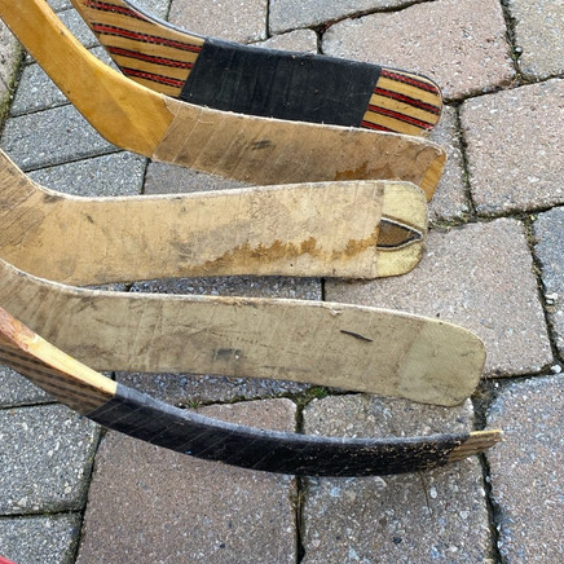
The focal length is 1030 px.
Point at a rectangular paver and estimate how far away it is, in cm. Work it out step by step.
Position in the image: (471, 292)
Opposite edges: (331, 280), (541, 313)
Span in pixels = √((541 − 331)² + (313 − 280)²) = 213 px
Physical span ≈ 15.8 cm
Depth = focal length × physical span ÷ span in pixels = 1030 × 15.8 ÷ 213 = 76.4 cm
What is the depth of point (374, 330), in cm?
68.1
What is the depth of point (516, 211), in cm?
79.9
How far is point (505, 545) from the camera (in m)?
0.63
